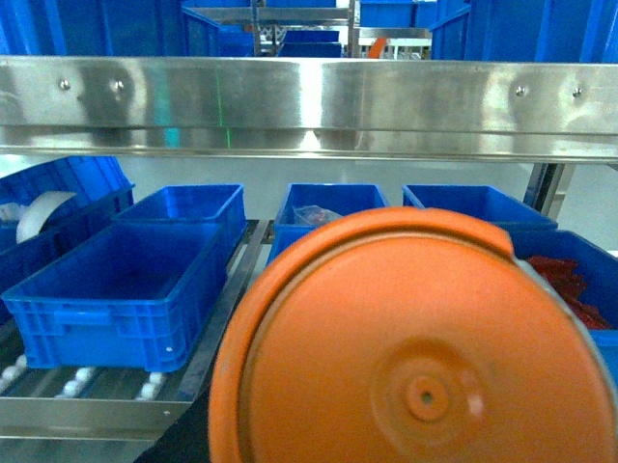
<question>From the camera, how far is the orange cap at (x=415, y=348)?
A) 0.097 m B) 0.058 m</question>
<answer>A) 0.097 m</answer>
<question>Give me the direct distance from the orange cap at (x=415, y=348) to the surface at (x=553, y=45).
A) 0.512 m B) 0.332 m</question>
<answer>A) 0.512 m</answer>
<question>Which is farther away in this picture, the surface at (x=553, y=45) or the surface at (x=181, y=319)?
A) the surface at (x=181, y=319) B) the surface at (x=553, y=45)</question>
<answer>A) the surface at (x=181, y=319)</answer>
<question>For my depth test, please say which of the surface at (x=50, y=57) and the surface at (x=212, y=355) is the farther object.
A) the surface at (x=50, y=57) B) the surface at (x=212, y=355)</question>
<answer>B) the surface at (x=212, y=355)</answer>
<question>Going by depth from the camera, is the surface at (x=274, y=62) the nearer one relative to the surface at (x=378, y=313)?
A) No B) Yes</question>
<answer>A) No</answer>
